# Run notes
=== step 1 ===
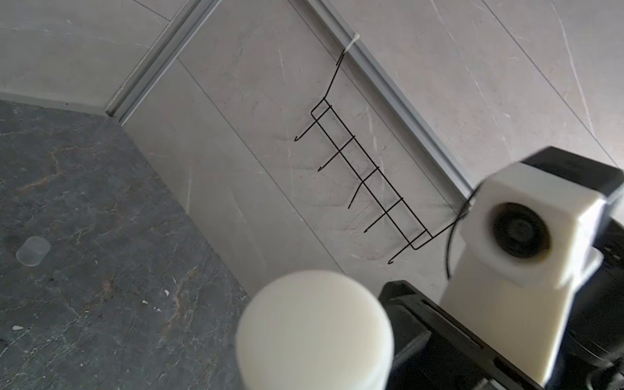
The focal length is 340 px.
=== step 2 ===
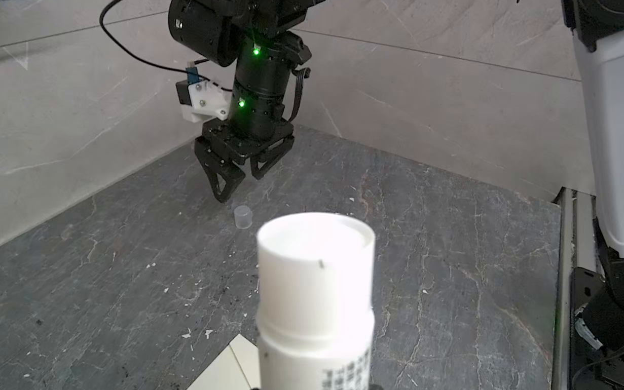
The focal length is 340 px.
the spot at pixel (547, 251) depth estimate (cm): 50
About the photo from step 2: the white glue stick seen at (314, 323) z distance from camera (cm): 6
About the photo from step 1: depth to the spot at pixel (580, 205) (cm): 11
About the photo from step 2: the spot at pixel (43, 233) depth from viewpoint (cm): 51
